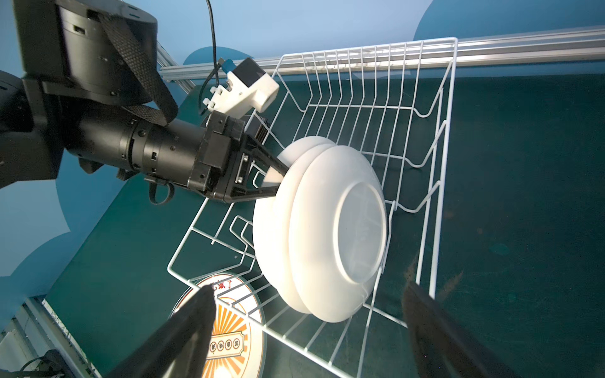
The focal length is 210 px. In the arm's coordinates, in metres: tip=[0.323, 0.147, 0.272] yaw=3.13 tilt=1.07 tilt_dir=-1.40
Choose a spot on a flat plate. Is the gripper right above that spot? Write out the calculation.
Flat plate: at (229, 326)
Going straight down, the gripper lands at: (360, 317)
Error right in the image ≈ -0.215 m
Error up in the image ≈ -0.013 m
Image right, in the arm's axes = (cos(yaw), sin(yaw)) = (cos(3.13), sin(3.13)) = (-1.000, 0.012)
Image up, in the arm's axes = (-sin(yaw), cos(yaw)) = (-0.012, -1.000)
Move = error right * image right + error up * image up = -0.215 * (-1.000, 0.012) + (-0.013) * (-0.012, -1.000) = (0.215, 0.010) m
New position = tip + move = (0.323, 0.147) + (0.215, 0.010) = (0.538, 0.157) m
Distance to move = sqrt(0.215^2 + 0.010^2) = 0.215 m
Lined up (within 0.02 m)? 0.215 >= 0.02, so no
